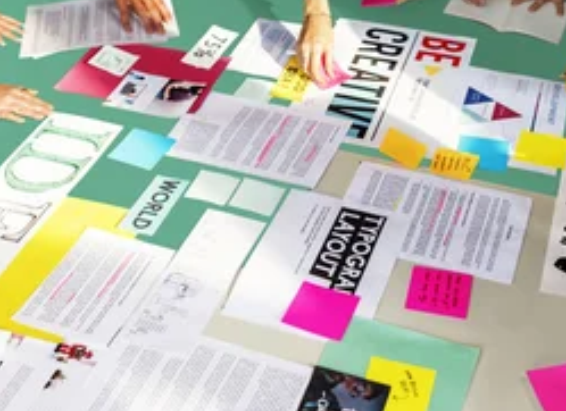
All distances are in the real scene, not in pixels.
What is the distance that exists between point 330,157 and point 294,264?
25 centimetres

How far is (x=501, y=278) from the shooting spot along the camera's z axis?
132 cm

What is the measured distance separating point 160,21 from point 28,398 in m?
0.86

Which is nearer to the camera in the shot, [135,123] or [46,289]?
[46,289]

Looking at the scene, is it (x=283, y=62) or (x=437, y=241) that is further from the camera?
(x=283, y=62)

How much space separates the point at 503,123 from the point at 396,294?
0.45 m

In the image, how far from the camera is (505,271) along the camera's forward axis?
4.36ft

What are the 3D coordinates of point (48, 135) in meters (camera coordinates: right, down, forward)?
(-0.38, -0.11, 1.56)

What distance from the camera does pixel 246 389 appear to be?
3.87ft

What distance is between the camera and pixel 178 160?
1.52 m

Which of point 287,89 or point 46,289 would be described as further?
point 287,89

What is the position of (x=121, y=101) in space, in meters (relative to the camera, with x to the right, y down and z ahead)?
(-0.27, -0.18, 1.64)

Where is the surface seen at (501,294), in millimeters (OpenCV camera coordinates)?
(294, 118, 1298)

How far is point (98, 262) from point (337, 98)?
21.0 inches

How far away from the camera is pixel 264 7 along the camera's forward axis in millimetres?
1888

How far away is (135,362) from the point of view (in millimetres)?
1211

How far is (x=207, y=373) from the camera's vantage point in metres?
1.20

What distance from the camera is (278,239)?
4.53 feet

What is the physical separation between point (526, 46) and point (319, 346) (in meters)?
0.84

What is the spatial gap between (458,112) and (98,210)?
2.04ft

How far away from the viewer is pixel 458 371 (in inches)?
47.1
